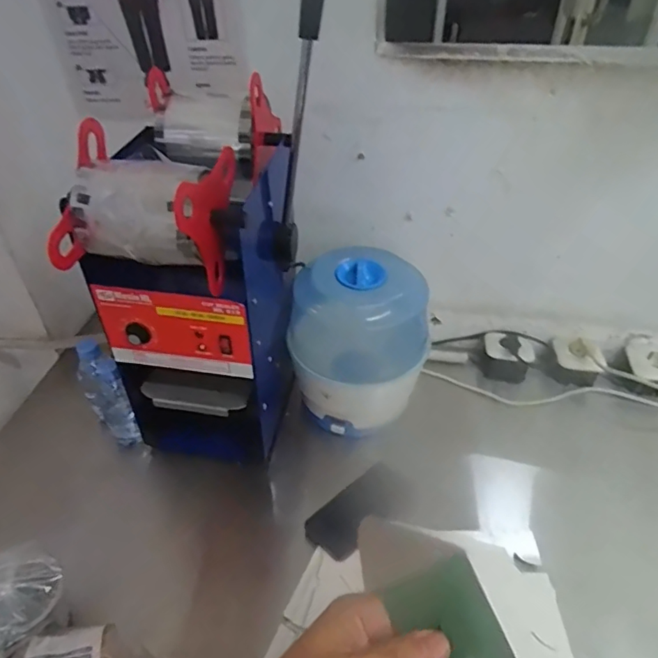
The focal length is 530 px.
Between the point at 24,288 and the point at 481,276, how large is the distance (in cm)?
86.4

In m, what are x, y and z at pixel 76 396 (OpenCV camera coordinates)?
(-0.410, 0.110, 0.838)

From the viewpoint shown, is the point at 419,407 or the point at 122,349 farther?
the point at 419,407

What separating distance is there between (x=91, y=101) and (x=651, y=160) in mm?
853

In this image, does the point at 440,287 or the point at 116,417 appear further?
the point at 440,287

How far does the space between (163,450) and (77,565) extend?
0.698 ft

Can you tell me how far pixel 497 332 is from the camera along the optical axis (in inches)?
38.99

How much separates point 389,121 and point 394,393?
1.364ft

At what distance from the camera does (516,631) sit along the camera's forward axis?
0.629 meters

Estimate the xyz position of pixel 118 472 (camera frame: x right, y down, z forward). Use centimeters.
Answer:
(-33.3, 22.7, 82.3)

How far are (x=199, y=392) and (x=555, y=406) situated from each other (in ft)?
2.051

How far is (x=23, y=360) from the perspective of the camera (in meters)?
0.963

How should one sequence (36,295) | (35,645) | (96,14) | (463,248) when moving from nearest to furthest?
(35,645), (96,14), (463,248), (36,295)

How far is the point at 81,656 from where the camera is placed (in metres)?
0.548

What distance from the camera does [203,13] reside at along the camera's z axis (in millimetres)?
733

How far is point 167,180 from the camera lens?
1.648 ft

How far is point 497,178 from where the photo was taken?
32.48 inches

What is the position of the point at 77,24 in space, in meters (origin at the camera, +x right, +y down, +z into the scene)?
(-0.363, -0.440, 0.744)

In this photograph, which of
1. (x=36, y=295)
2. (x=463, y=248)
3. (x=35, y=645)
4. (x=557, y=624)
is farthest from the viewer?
(x=36, y=295)

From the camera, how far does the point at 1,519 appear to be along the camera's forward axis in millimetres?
755

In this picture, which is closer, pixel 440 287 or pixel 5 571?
pixel 5 571

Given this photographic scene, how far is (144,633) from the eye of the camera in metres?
0.825

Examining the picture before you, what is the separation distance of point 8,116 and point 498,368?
0.884m
